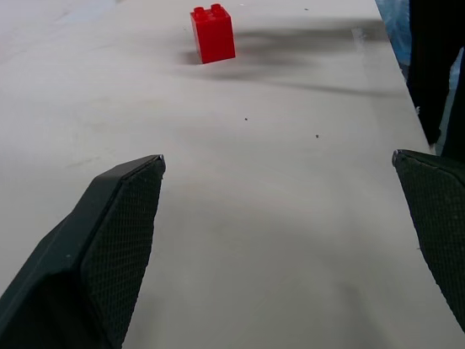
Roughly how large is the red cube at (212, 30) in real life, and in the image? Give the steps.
Real span ≈ 4.3 cm
Edges: (209, 9), (218, 60)
Span in pixels = √((218 - 209)² + (60 - 9)²) = 52 px
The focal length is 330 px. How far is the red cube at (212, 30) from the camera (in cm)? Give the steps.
Distance from the camera = focal length × real span / span in pixels = 330 × 4.3 / 52 = 27.3 cm
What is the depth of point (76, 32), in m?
0.405
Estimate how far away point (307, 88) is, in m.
0.250
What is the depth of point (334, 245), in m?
0.143
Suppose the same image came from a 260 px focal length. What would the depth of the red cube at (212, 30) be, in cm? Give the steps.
Distance from the camera = focal length × real span / span in pixels = 260 × 4.3 / 52 = 21.5 cm
